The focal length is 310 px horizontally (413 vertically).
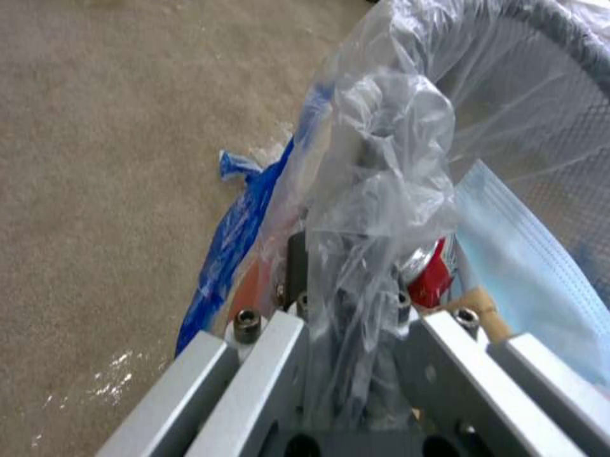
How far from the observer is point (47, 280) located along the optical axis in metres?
0.36

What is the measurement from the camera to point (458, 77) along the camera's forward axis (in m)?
0.14

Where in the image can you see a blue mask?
[527, 254]

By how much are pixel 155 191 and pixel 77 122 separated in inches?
5.97

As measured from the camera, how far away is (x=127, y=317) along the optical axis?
37.7 centimetres

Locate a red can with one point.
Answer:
(432,280)

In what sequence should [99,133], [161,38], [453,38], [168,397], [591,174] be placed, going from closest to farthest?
[168,397] → [453,38] → [591,174] → [99,133] → [161,38]

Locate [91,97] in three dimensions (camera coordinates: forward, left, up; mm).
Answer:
(531, 363, 166)

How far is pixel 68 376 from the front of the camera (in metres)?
0.32

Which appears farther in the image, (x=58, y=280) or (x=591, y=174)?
(x=58, y=280)

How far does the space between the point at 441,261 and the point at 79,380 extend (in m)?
0.37

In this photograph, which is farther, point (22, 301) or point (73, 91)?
point (73, 91)

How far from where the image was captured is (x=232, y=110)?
0.69 m

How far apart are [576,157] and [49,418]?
448 millimetres

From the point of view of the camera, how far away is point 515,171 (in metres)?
0.17

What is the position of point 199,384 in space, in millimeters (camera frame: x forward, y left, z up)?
(69, 23, -26)

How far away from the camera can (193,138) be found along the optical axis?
1.925 feet

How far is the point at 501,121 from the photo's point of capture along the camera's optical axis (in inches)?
6.23

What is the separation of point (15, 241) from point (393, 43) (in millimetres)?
459
